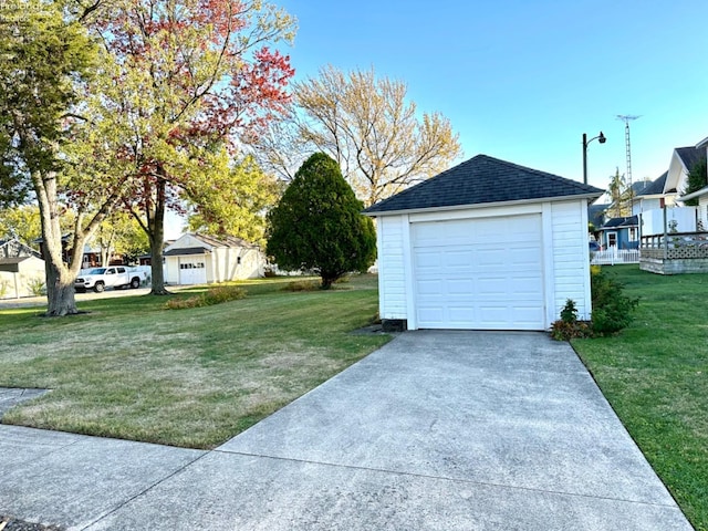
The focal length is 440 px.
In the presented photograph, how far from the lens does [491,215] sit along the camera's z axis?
7980 mm

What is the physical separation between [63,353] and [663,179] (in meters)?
34.0

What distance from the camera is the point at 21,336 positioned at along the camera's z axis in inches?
399

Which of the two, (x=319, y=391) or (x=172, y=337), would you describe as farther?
(x=172, y=337)

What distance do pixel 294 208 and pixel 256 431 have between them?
57.0ft

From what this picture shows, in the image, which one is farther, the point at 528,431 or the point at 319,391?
the point at 319,391

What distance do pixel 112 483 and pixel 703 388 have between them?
17.0 ft

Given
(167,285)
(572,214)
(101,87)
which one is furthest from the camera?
(167,285)

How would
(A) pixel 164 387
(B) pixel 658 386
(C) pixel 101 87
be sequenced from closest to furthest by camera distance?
(B) pixel 658 386, (A) pixel 164 387, (C) pixel 101 87

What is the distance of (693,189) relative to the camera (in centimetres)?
2166

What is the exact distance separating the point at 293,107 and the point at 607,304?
77.1ft

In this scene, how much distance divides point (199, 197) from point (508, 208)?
431 inches

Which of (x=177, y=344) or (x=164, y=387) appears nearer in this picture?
(x=164, y=387)

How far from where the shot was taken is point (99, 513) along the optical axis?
2562 mm

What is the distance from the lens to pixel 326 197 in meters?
20.4

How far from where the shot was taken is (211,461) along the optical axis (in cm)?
320

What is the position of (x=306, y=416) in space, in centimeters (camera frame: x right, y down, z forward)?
(-43, 139, 409)

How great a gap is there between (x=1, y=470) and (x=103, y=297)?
22.3 metres

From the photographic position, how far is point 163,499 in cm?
270

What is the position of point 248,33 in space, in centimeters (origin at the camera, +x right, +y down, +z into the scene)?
(-397, -871, 1670)

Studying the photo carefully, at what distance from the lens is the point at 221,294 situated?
57.7 ft

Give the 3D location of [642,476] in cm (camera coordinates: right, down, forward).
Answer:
(181, 132, 279)

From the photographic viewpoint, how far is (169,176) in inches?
593
